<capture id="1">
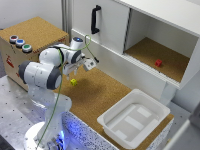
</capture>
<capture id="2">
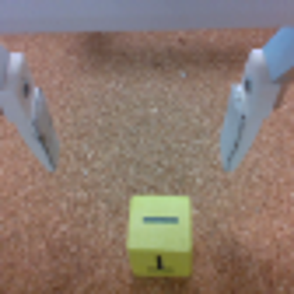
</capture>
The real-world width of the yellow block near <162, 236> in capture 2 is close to 3.4cm.
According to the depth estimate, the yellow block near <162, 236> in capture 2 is 19.8cm from the camera.
